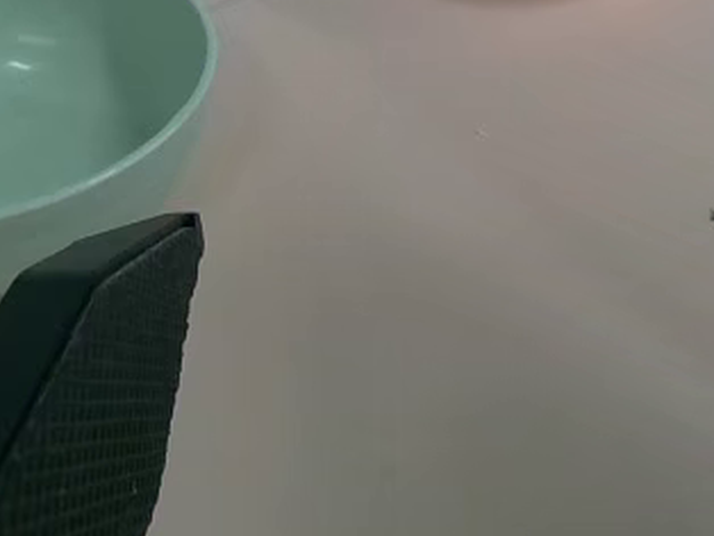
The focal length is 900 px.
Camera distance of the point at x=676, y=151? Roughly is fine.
12 inches.
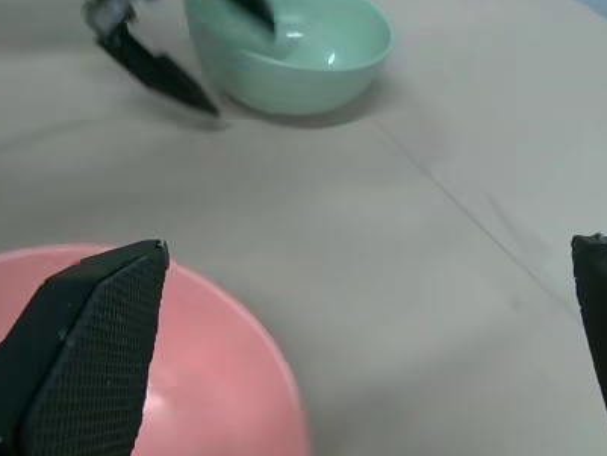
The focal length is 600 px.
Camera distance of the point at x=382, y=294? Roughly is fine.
11 inches.
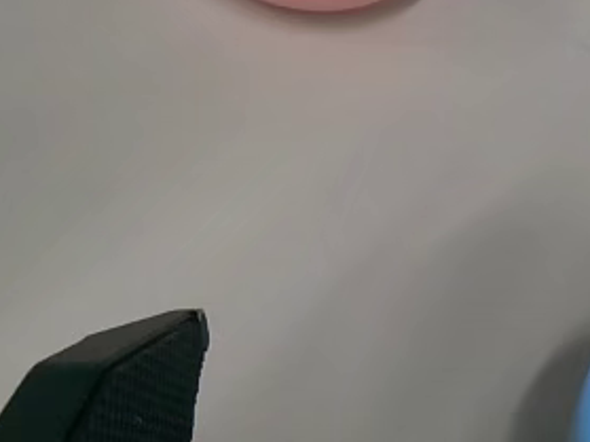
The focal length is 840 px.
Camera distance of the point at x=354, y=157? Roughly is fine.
12 inches.
